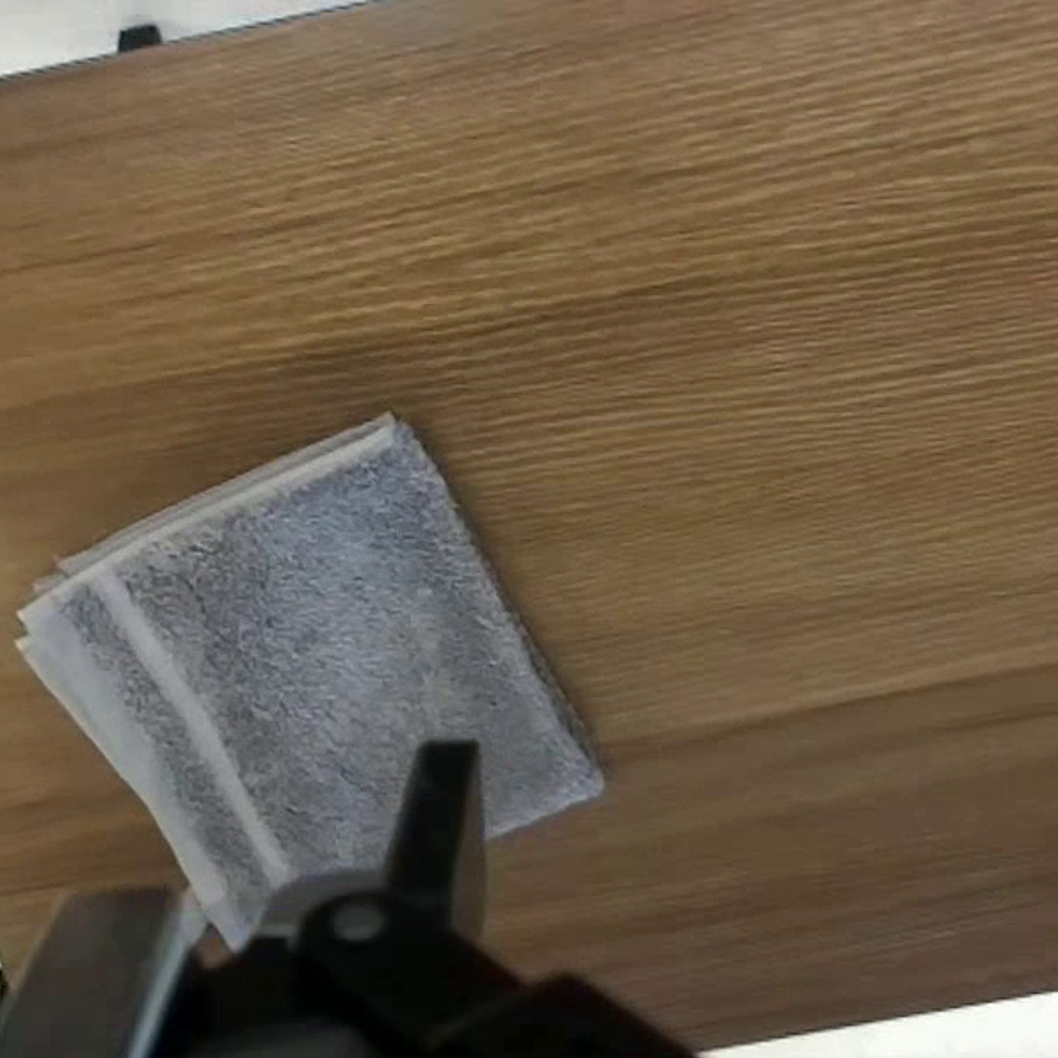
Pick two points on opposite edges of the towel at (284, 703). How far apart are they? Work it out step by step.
Physical span ~ 16.0 cm
Endpoints: (129, 786), (498, 590)
Span in the image = sqrt((498 - 129)**2 + (786 - 590)**2) = 418 px
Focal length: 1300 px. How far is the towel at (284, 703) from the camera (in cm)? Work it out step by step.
Depth = focal length * physical span / span in the image = 1300 * 16.0 / 418 = 49.8 cm
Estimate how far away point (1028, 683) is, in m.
0.511
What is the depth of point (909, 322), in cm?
45.7
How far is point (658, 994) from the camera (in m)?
0.567
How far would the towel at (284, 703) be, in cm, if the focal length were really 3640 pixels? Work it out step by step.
Depth = focal length * physical span / span in the image = 3640 * 16.0 / 418 = 139.3 cm
